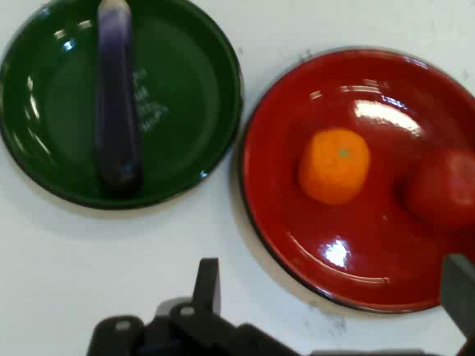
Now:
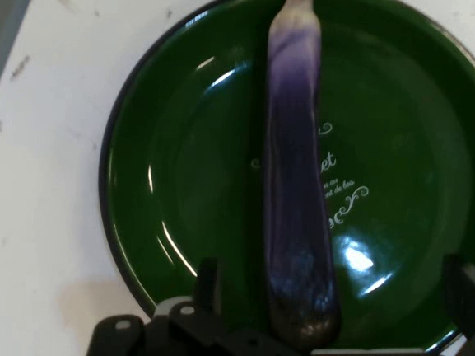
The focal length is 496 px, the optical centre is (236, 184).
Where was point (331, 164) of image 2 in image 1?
[145, 94]
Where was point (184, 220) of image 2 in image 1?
[52, 128]
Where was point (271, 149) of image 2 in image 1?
[99, 77]
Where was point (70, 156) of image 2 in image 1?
out of view
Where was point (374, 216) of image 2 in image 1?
[170, 122]
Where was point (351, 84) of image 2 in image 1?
[158, 48]
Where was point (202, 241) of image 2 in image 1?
[64, 140]
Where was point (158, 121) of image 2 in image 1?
[34, 69]
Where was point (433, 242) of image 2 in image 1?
[202, 133]
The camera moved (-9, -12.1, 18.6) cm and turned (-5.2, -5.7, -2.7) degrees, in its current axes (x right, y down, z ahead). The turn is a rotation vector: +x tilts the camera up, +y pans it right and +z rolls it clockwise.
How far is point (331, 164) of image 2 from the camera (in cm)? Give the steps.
In image 1: (145, 94)
Lens distortion: small
With the camera's turn undone = (145, 94) rotated by (5.2, 5.7, 2.7) degrees = (199, 45)
Shift in x = 199 - 331 = -132 px
Pixels from centre = 199 - 236 = -37 px
Depth = (focal length * move right - pixels from centre * move ahead) / shift = (496 * (-9) - (-37) * 18.6) / (-132) = (-4464 - (-688.2)) / (-132) = -3775.8 / (-132) = 28.6 cm
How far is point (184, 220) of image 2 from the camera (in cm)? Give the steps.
In image 1: (52, 128)
Lens distortion: small
With the camera's turn undone = (52, 128) rotated by (5.2, 5.7, 2.7) degrees = (108, 77)
Shift in y = 77 - 220 = -143 px
Pixels from centre = 77 - 184 = -107 px
Depth = (focal length * move down - pixels from centre * move ahead) / shift = (496 * (-12.1) - (-107) * 18.6) / (-143) = (-6001.6 - (-1990.2)) / (-143) = -4011.4 / (-143) = 28.1 cm
